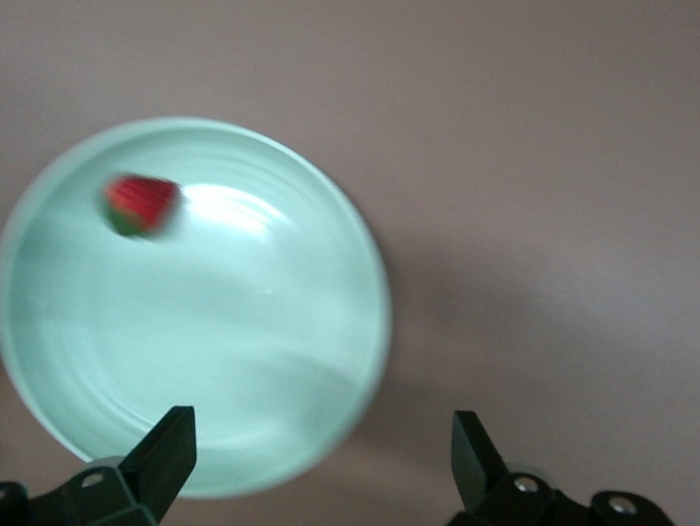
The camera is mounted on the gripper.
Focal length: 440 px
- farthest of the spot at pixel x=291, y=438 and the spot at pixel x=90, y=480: the spot at pixel x=291, y=438
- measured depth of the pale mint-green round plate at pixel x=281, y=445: 24.1 centimeters
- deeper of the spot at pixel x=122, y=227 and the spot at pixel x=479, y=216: the spot at pixel x=479, y=216
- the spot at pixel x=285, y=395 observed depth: 24.7 centimeters
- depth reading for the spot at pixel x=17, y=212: 24.1 centimeters
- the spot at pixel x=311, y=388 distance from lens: 24.5 centimeters
